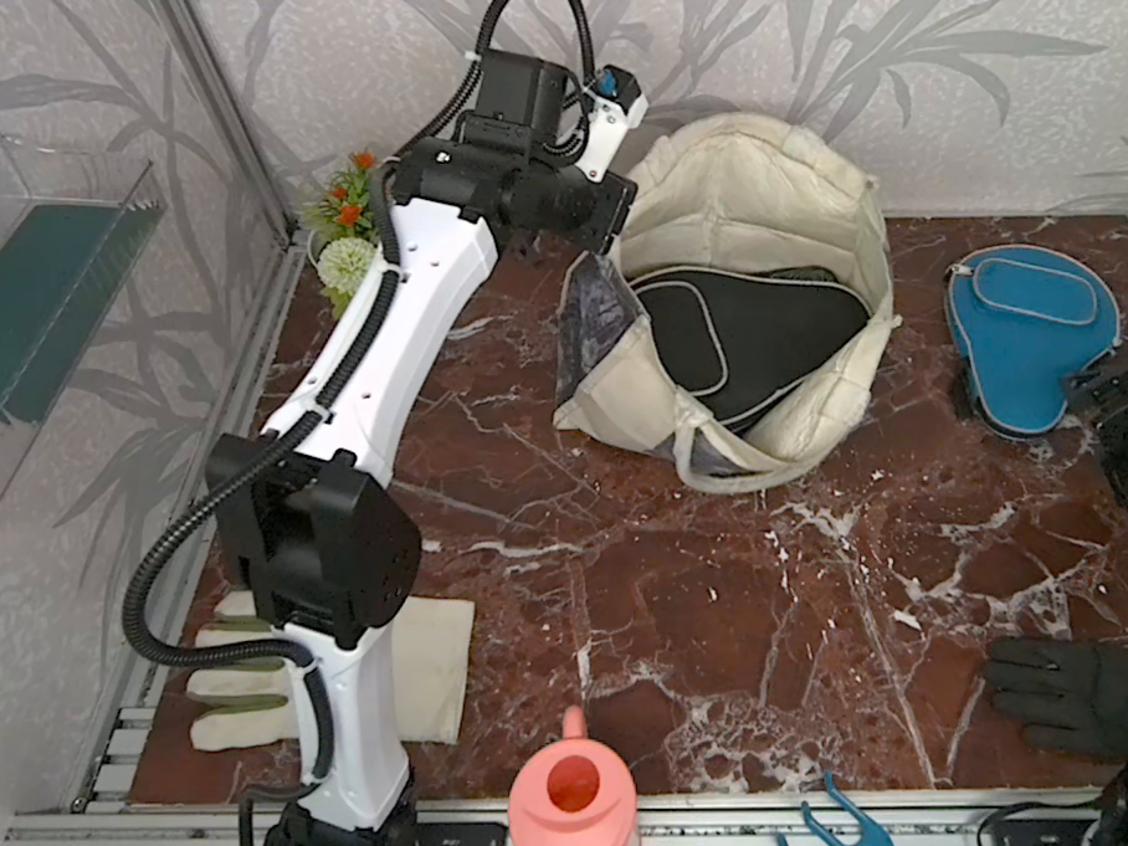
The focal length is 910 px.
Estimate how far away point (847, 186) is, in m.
0.874
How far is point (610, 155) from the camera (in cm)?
75.7
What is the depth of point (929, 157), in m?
1.210
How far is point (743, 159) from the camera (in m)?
0.945
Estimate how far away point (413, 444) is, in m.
1.020
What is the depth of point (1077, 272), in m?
1.129
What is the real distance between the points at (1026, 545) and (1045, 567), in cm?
2.6
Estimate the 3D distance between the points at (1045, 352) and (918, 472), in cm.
22.1
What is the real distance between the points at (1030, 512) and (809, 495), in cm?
23.2
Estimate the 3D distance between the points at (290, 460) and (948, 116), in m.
0.919
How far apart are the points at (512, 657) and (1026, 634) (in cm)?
49.4
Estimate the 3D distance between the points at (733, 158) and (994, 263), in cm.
38.9
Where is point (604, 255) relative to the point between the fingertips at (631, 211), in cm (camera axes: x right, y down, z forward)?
-1.7, 4.6, -10.1
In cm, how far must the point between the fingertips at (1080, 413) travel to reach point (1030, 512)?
11.7
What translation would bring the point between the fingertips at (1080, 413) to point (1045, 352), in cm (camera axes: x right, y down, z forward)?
0.5, -5.8, 10.4
